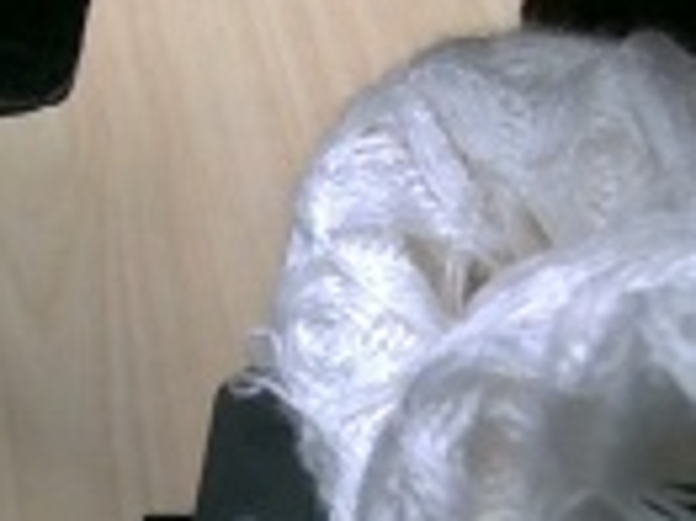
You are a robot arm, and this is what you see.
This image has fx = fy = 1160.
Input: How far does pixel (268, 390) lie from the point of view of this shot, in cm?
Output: around 9.0 cm
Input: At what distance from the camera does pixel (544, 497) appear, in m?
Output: around 0.073 m
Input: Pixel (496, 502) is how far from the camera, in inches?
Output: around 2.9 in
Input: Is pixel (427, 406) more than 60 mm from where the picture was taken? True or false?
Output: true
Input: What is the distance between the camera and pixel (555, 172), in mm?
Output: around 82 mm
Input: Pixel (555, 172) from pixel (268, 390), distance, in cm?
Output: around 2.7 cm
